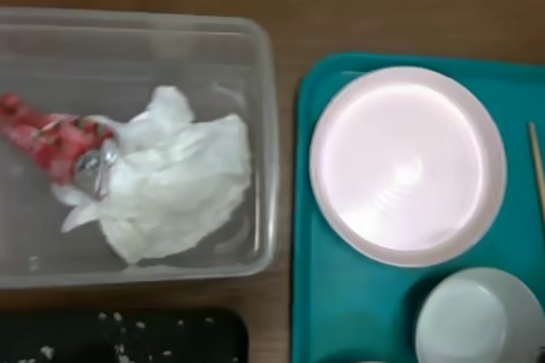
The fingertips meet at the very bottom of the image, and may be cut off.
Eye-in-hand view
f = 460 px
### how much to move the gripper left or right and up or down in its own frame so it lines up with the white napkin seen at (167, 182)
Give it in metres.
To line the gripper up with the white napkin seen at (167, 182) in its own frame, it should move 0.135 m to the left and 0.083 m down.

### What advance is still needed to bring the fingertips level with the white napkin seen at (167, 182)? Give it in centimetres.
27.5 cm or so.

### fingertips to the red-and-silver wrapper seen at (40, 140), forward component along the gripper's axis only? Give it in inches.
10.6 in along the approach axis.

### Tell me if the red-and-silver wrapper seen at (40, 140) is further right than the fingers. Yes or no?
no

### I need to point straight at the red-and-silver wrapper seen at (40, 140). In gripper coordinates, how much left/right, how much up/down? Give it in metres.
Move 0.228 m to the left and 0.044 m down.

